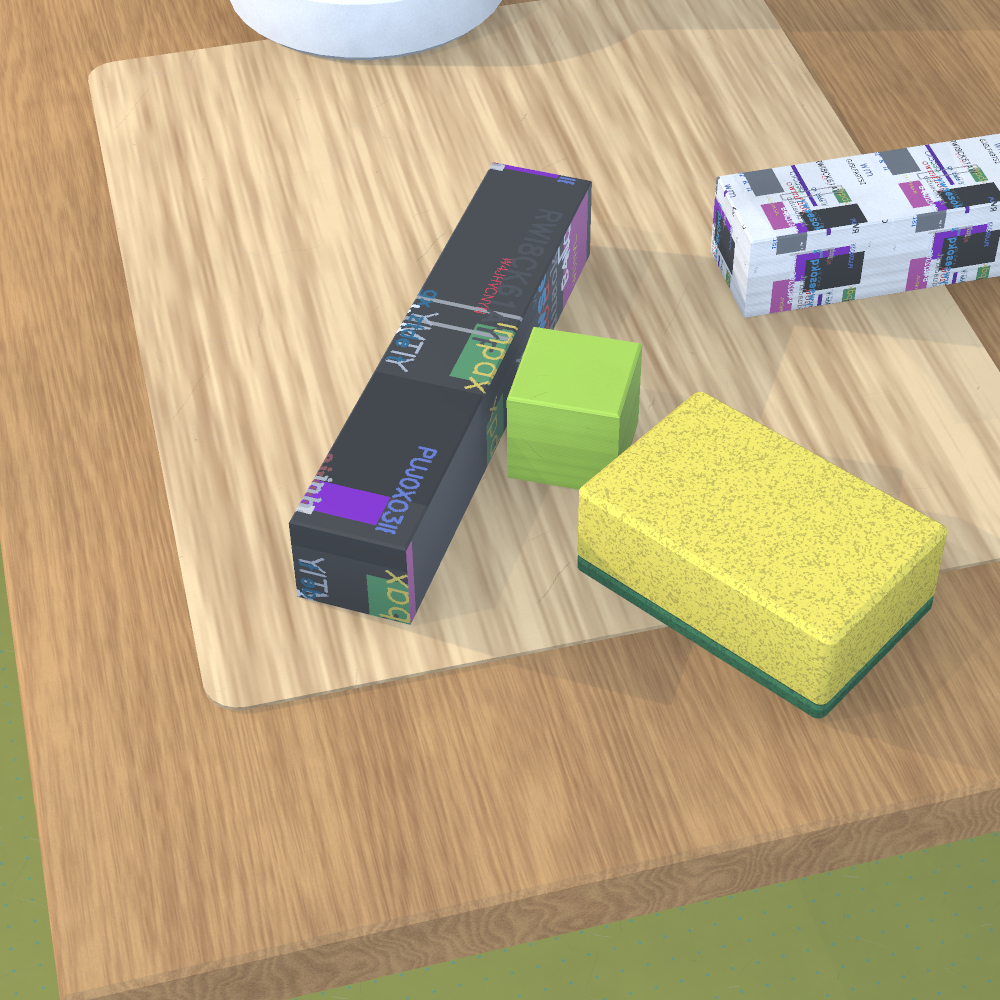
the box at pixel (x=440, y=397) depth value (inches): 28
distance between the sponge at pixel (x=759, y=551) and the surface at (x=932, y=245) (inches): 8
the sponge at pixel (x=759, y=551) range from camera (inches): 26
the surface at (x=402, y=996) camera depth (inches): 54
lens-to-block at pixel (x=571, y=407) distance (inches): 27
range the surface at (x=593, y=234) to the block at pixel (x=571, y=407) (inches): 6
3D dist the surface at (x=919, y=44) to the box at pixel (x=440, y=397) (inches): 14
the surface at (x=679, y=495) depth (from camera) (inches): 26
